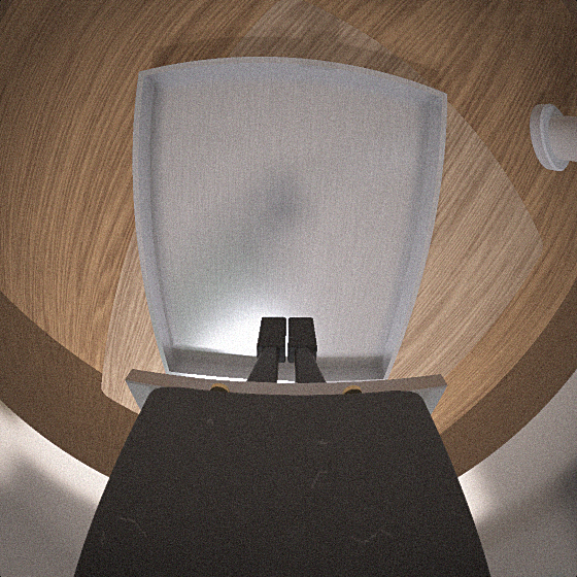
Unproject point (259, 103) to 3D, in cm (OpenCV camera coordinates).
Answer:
(-2.4, -15.1, 16.8)

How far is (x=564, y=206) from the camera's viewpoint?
199 millimetres

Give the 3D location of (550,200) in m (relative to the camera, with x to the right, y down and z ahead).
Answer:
(0.360, -0.121, 0.198)

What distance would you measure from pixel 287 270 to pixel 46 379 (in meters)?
2.628

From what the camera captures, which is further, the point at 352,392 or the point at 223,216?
the point at 223,216

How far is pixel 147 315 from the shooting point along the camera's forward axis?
254 millimetres

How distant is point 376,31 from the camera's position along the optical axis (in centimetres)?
13.5

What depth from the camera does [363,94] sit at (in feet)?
0.538

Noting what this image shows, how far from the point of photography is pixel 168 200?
0.200 m

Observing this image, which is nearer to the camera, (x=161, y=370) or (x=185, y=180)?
(x=185, y=180)

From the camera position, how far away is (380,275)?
237mm

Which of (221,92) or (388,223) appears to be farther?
(388,223)

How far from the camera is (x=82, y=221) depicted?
8.00 inches

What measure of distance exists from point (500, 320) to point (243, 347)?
357 mm

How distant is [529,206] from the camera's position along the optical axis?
204 millimetres

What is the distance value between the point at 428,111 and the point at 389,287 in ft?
0.590

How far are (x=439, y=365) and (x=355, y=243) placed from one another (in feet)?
0.741

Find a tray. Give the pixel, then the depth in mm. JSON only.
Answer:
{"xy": [283, 209], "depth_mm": 209}
